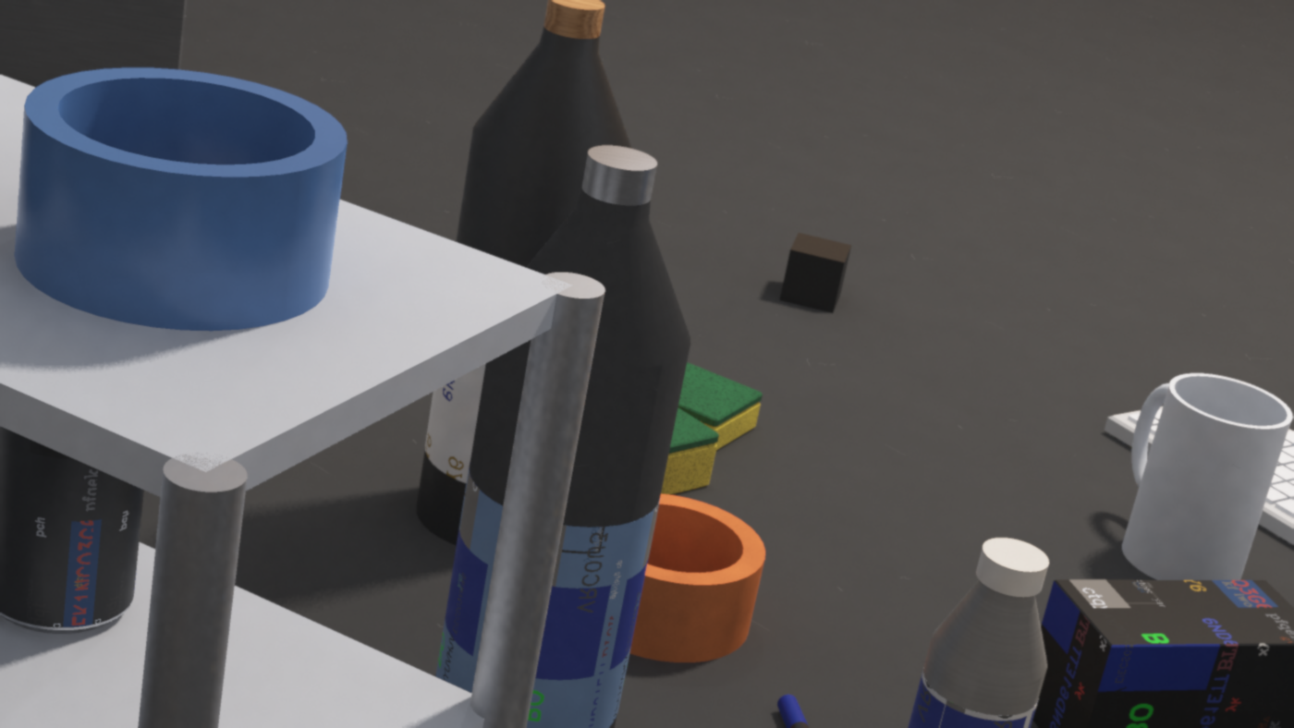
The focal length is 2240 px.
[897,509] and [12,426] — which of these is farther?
[897,509]

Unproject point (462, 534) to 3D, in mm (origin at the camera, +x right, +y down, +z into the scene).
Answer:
(-84, 77, 1016)

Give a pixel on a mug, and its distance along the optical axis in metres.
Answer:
(1202, 477), 1.348 metres

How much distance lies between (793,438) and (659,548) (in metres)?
0.239

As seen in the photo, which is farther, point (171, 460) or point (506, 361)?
point (506, 361)

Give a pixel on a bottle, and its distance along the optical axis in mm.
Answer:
(603,462), 969 mm

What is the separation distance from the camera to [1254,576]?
1.409 m

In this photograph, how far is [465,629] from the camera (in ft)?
3.343

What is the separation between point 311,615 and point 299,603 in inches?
0.51

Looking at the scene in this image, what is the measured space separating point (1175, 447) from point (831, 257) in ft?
1.305

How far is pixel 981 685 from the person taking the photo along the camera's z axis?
3.275 feet

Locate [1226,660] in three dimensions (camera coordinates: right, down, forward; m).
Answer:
(0.298, 0.153, 1.156)

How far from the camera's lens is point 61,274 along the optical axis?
25.60 inches

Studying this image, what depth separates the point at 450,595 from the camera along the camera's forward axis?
103.3cm

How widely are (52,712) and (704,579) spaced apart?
0.489m

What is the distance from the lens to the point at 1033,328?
1.742 m

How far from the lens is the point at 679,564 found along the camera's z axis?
1267 millimetres

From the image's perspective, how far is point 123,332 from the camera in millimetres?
642

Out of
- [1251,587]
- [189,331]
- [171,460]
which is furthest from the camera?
[1251,587]
